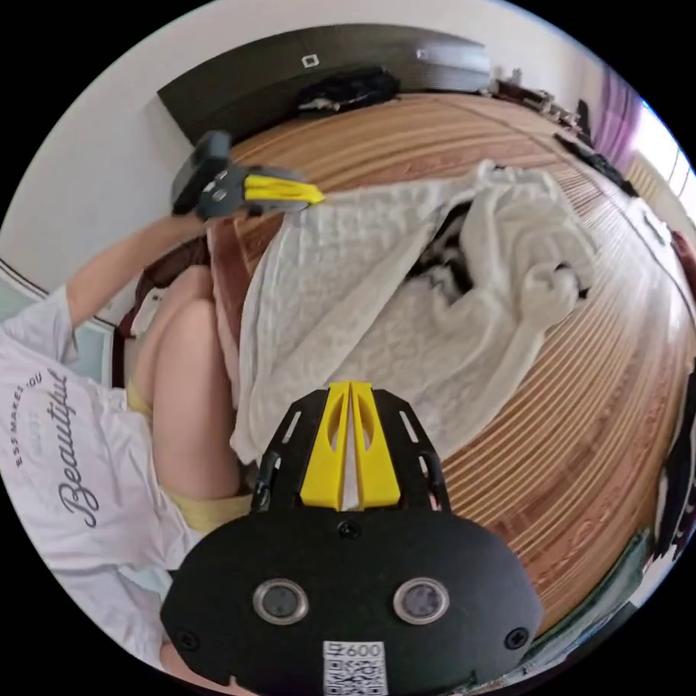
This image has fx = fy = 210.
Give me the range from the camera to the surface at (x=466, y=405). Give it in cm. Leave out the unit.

15.8

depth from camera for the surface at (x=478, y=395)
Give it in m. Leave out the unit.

0.157

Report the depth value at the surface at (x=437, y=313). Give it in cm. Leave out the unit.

18.5

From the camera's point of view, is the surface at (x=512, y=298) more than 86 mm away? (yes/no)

Yes.

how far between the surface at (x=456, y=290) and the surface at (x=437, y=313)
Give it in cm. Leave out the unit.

3.0

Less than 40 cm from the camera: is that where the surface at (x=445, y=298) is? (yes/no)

Yes.

